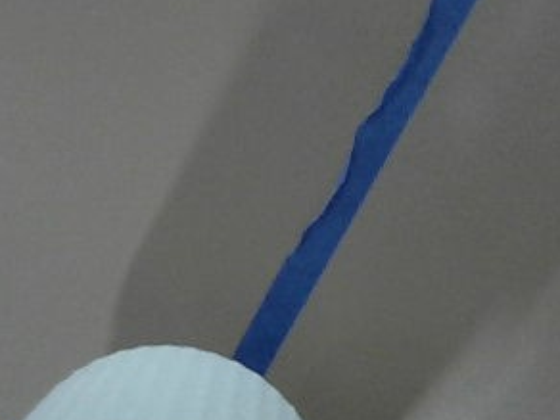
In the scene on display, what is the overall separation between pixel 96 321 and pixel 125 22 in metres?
0.079

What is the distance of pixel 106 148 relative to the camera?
22.6cm

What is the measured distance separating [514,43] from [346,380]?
0.088 metres

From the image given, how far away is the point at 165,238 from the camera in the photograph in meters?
0.225

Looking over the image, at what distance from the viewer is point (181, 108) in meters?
0.218

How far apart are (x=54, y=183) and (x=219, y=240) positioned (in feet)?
0.158

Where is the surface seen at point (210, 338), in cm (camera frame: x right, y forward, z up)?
(-1.8, 22.4, -3.2)

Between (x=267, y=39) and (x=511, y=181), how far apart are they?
2.56 inches

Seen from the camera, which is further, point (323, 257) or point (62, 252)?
point (62, 252)

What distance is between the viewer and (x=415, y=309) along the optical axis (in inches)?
8.21

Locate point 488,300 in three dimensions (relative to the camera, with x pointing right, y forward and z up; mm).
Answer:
(48, 204, -21)

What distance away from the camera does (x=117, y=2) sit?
0.219 m

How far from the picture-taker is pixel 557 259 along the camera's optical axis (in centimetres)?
19.8

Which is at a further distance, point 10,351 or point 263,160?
point 10,351

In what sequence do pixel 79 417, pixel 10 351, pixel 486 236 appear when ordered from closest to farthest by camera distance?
pixel 79 417 < pixel 486 236 < pixel 10 351

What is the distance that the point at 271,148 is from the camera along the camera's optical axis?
21.2 centimetres

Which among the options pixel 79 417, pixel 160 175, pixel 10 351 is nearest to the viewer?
pixel 79 417

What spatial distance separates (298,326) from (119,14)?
89mm

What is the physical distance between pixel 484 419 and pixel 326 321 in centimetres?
4.3

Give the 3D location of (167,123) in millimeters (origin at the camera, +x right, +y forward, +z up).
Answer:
(-28, 220, 22)

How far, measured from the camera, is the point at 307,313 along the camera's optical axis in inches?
8.50

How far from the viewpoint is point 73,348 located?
23.8cm
